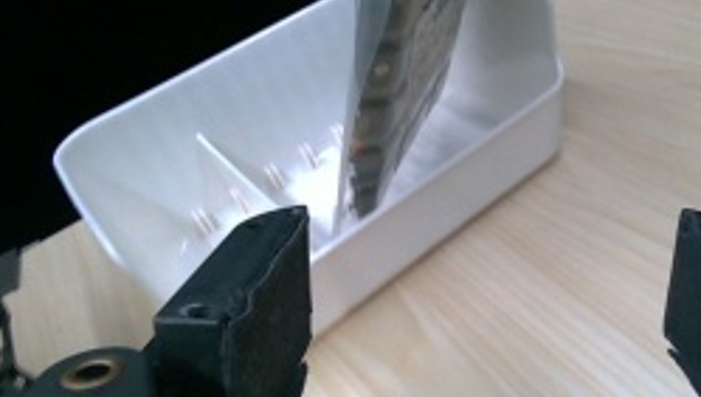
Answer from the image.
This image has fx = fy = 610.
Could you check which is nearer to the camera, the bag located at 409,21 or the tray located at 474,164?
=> bag
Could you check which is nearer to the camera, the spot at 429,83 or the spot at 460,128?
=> spot at 429,83
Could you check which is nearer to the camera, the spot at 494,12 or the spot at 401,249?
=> spot at 401,249
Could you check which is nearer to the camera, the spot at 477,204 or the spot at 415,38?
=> spot at 415,38
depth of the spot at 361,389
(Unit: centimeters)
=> 26.7
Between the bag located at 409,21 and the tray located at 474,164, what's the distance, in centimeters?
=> 9.7
